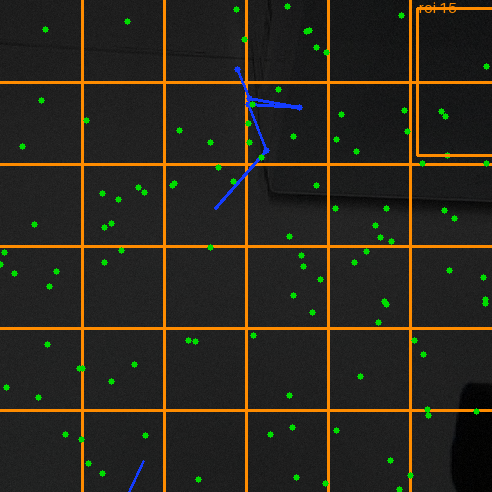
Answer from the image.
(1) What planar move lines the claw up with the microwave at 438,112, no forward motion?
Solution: right by 7.0 inches, then up by 0.8 inches
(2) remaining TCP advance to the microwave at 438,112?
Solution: 14.8 inches
